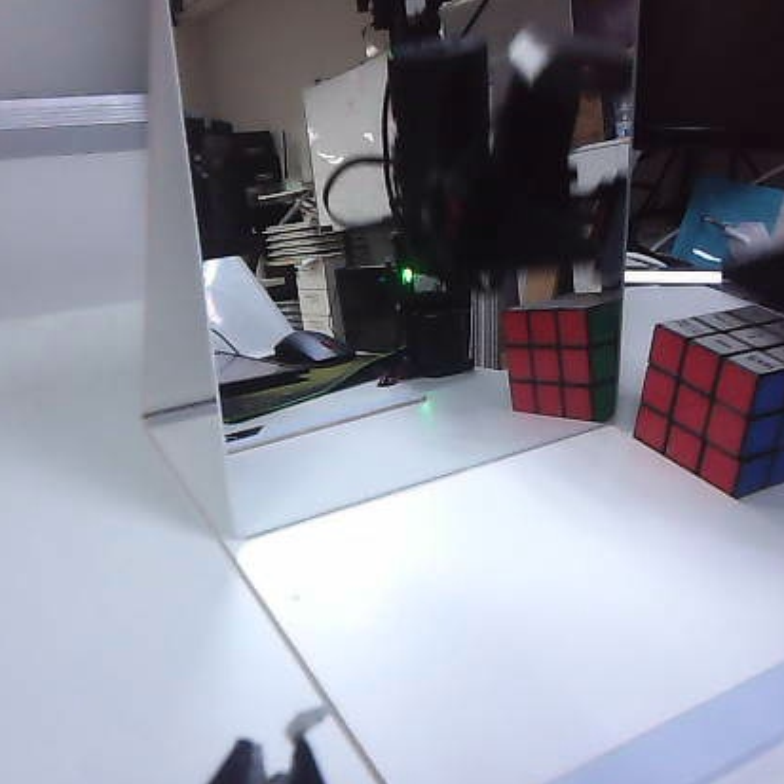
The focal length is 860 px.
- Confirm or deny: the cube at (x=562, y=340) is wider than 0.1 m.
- No
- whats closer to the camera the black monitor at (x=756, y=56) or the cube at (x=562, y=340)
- The cube is closest.
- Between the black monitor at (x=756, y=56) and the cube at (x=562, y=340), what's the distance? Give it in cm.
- It's about 32.9 cm.
